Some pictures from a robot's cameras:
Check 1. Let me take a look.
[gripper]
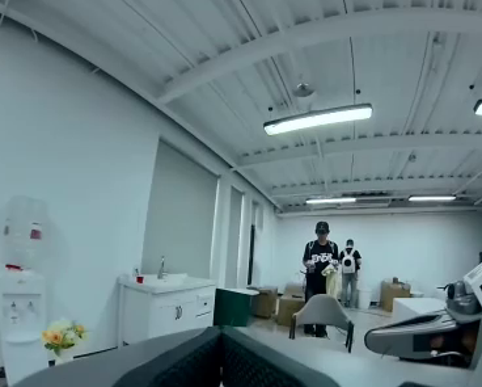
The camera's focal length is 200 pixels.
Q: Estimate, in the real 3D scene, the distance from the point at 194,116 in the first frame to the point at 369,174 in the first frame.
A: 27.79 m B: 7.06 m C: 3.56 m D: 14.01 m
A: C
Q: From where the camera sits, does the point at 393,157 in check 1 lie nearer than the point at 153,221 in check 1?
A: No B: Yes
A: A
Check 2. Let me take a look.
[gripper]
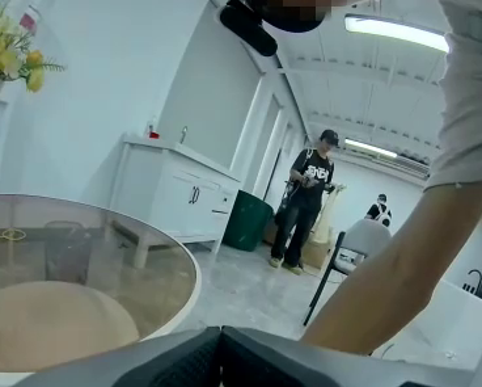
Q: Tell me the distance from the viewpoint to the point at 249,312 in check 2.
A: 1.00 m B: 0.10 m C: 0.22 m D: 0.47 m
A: A
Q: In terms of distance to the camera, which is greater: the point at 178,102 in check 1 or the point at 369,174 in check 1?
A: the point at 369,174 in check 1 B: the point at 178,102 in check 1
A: A
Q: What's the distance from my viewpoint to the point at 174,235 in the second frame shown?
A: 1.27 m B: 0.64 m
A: A
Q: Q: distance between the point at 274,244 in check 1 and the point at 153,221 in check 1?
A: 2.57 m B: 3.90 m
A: B
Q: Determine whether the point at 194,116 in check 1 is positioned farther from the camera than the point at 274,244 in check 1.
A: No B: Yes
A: A
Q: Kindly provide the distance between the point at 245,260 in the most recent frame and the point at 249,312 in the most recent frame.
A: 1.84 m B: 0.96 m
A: B
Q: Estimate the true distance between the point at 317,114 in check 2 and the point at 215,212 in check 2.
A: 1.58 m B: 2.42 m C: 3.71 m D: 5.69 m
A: C
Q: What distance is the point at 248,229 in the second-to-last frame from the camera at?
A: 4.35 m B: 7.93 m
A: A
